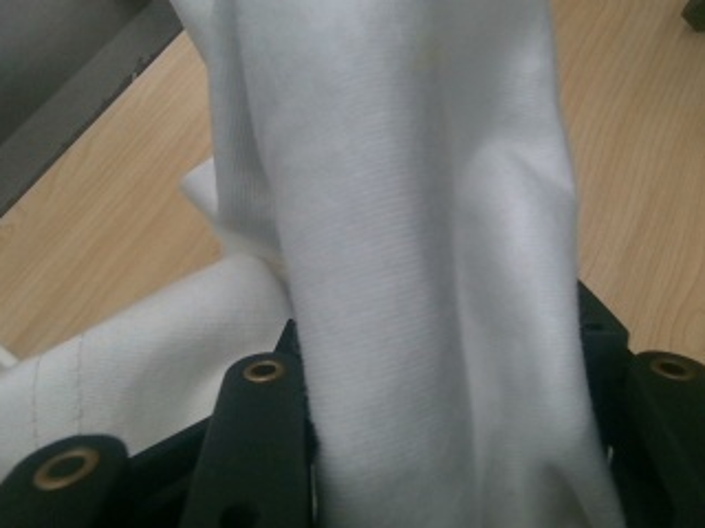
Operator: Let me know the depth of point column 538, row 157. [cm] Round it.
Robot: 8 centimetres, roughly.
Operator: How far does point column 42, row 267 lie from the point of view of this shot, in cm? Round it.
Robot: Looks like 36 centimetres.
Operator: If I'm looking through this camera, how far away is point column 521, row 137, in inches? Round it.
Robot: Depth: 3 inches.
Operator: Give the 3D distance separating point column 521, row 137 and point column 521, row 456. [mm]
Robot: Estimated: 54 millimetres.
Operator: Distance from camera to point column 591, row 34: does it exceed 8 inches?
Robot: yes
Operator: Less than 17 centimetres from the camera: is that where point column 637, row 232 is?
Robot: no
